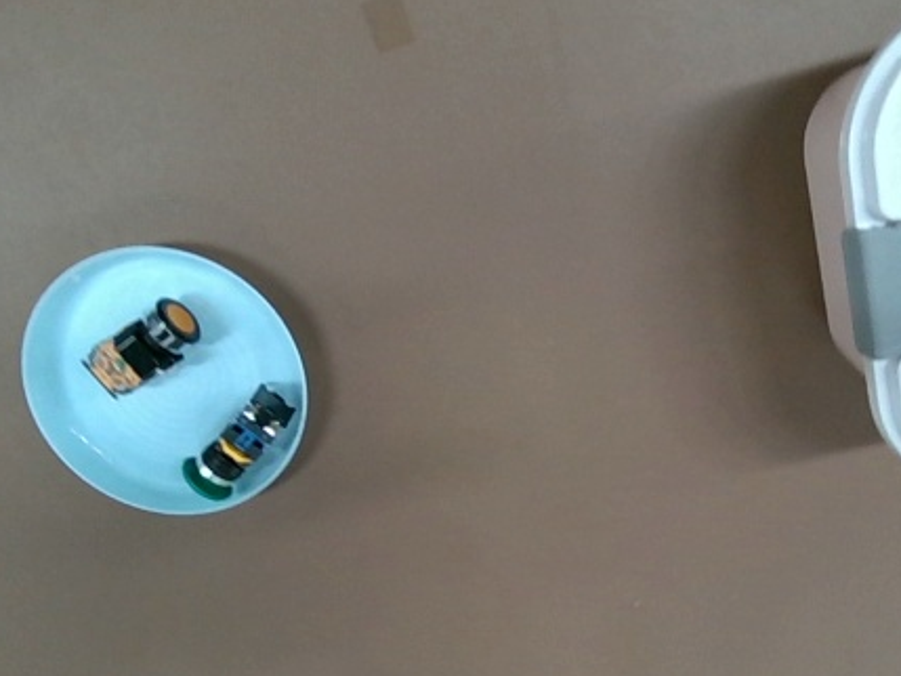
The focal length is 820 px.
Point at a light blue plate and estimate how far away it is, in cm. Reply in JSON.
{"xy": [124, 446], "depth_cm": 56.7}
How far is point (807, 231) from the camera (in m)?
0.524
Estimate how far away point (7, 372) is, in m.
0.549
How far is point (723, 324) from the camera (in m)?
0.543
